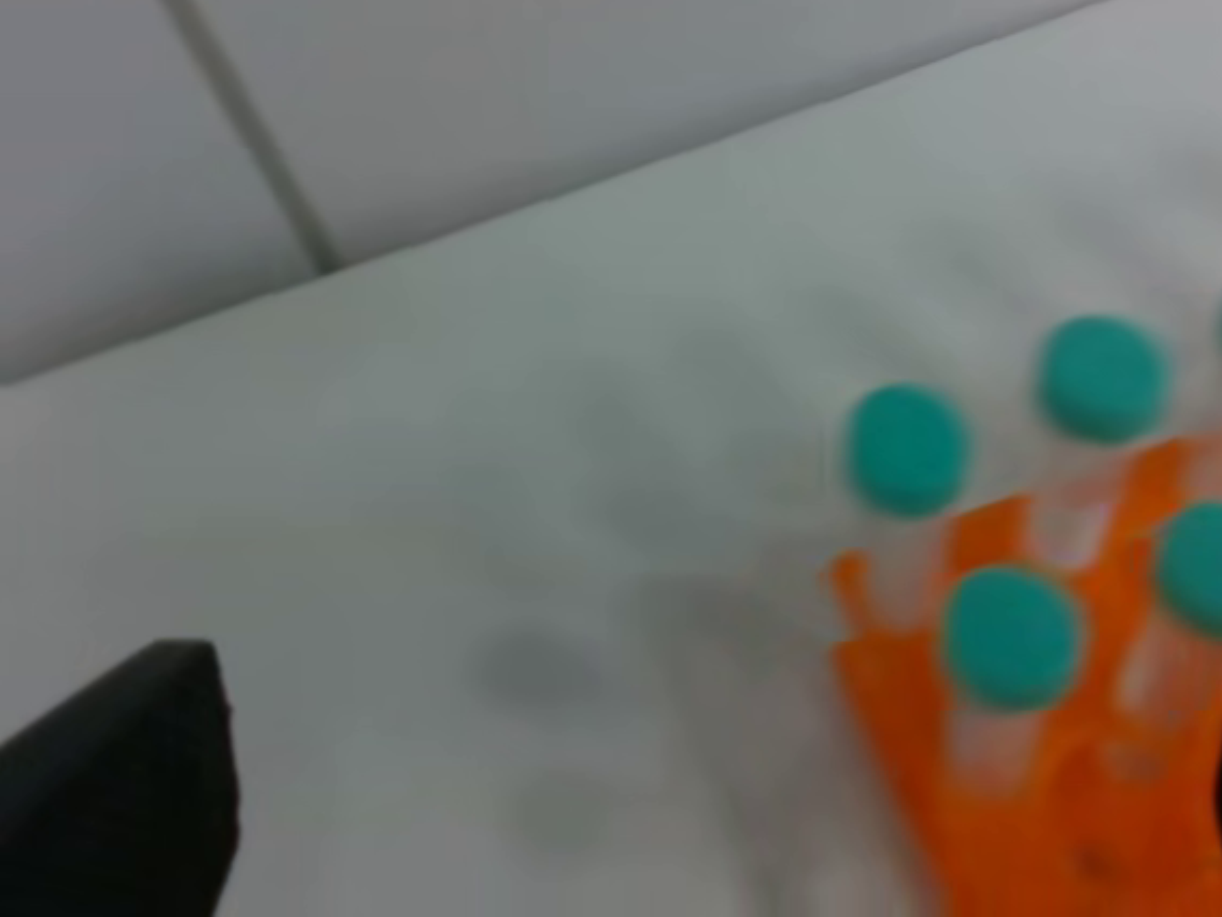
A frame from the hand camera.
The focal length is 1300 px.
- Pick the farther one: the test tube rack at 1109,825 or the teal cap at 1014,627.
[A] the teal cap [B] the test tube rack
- [B]
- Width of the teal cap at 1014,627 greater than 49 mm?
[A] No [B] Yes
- [A]
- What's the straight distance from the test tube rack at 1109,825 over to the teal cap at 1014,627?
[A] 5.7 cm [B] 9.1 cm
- [B]
